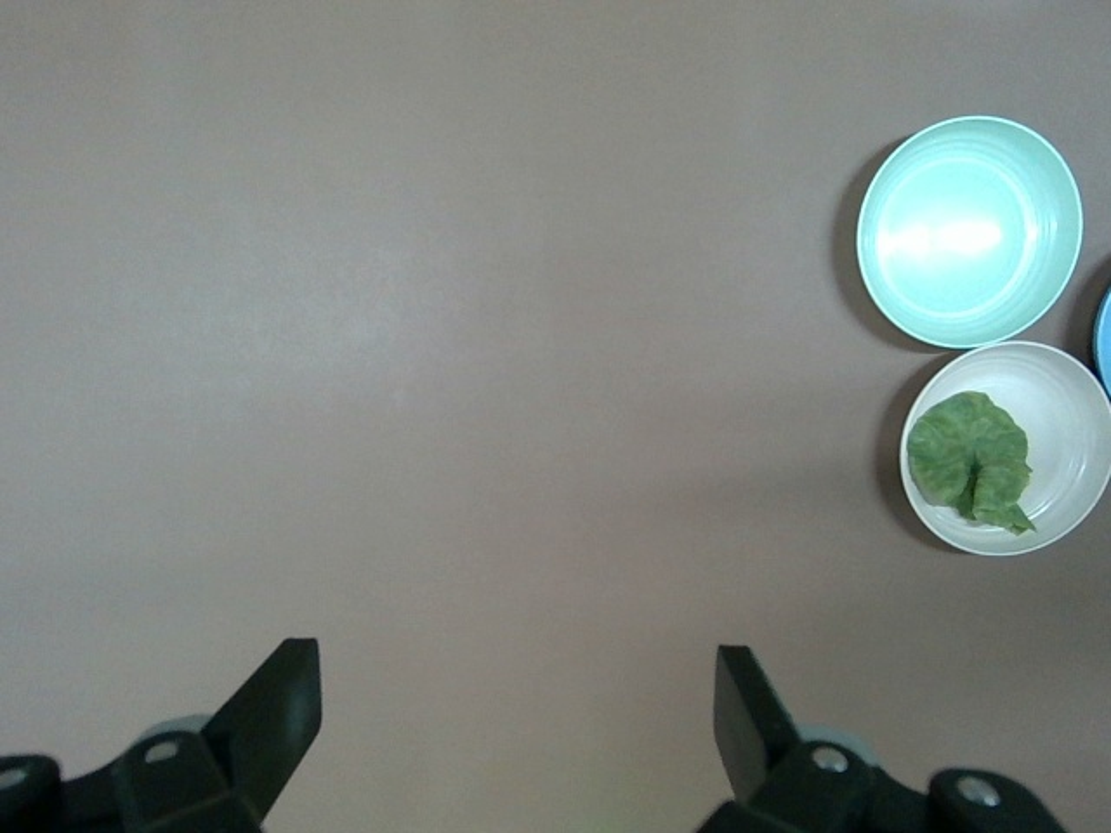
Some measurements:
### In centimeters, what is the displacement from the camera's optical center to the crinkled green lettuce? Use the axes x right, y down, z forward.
(37.0, 2.1, 61.1)

